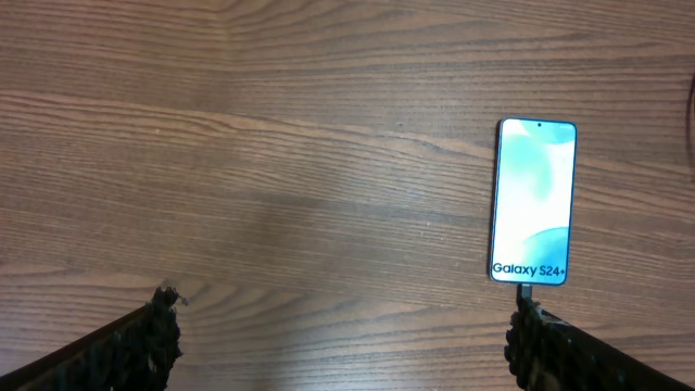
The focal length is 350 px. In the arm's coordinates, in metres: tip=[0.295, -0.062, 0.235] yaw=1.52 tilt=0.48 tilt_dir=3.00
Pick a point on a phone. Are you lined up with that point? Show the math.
Phone: at (536, 141)
Where the gripper would land: (335, 237)
Gap right in the image ≈ 0.192 m
Gap up in the image ≈ 0.094 m
Image right, in the arm's axes = (cos(yaw), sin(yaw)) = (cos(1.52), sin(1.52)) = (0.051, 0.999)
Image up, in the arm's axes = (-sin(yaw), cos(yaw)) = (-0.999, 0.051)
Move = gap right × image right + gap up × image up = 0.192 × (0.051, 0.999) + 0.094 × (-0.999, 0.051) = (-0.084, 0.197) m
Target = tip + move = (0.295, -0.062) + (-0.084, 0.197) = (0.211, 0.135) m
Distance to move = √((-0.084)² + 0.197²) = 0.214 m
Lined up (within 0.02 m)? 0.214 ≥ 0.02, so no
